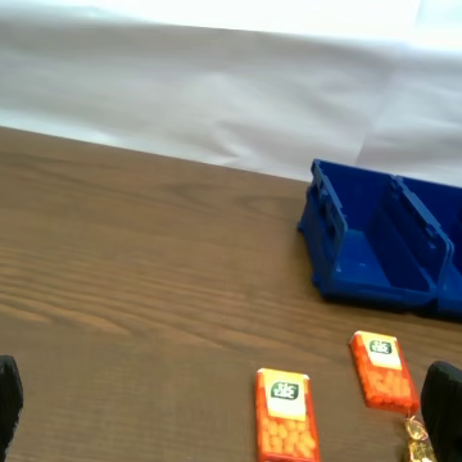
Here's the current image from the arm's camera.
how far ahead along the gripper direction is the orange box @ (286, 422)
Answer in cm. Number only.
11.9
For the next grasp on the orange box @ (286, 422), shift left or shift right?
right
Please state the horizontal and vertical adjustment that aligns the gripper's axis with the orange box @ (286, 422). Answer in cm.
4.1 to the right and 15.8 down
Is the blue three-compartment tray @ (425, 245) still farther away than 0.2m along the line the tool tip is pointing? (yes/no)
yes
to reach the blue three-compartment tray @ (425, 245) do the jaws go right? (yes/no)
yes
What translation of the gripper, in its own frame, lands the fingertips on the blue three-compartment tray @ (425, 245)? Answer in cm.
17.8 to the right, 10.8 down and 27.8 forward
